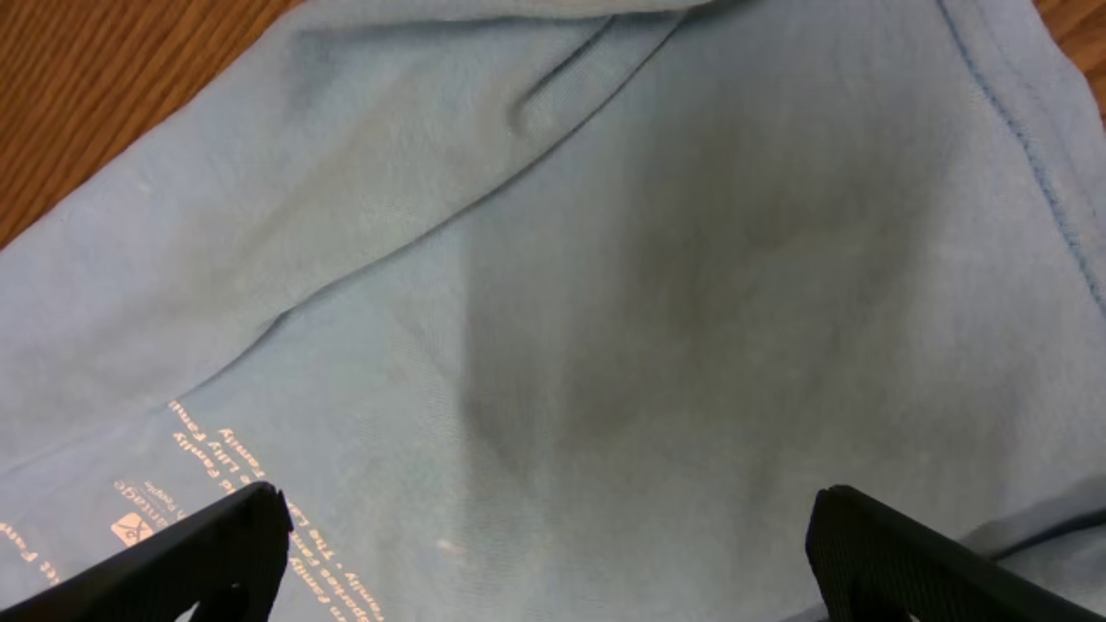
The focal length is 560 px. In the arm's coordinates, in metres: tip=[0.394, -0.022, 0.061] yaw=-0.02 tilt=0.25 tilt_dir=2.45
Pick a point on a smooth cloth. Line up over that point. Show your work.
Smooth cloth: pixel (550, 275)
Spot straight below the gripper: (597, 368)
Offset right in the image ≈ -0.014 m
Offset up in the image ≈ 0.026 m
Image right, in the arm's axes = (cos(yaw), sin(yaw)) = (cos(-0.02), sin(-0.02)) = (1.000, -0.020)
Image up, in the arm's axes = (-sin(yaw), cos(yaw)) = (0.020, 1.000)
Move = offset right · image right + offset up · image up = -0.014 · (1.000, -0.020) + 0.026 · (0.020, 1.000) = (-0.013, 0.026) m
Target = tip + move = (0.394, -0.022) + (-0.013, 0.026) = (0.381, 0.004) m
Distance to move = √((-0.013)² + 0.026²) = 0.029 m
Lined up before the move (within 0.02 m)? 0.029 ≥ 0.02, so no
